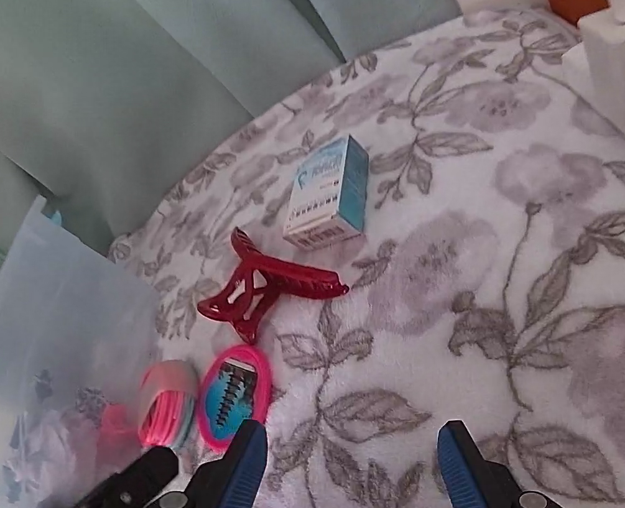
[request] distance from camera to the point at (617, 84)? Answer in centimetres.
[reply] 11.6
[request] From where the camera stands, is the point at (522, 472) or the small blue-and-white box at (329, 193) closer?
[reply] point at (522, 472)
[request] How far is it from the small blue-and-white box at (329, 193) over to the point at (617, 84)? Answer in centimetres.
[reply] 16.8
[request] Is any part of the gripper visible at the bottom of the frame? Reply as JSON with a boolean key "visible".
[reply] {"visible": true}
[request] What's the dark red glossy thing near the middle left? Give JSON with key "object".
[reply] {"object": "hair claw clip"}
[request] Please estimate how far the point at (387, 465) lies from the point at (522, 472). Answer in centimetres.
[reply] 5.9
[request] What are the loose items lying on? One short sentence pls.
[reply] They're lying on a pale fabric cover with a grey floral pattern.
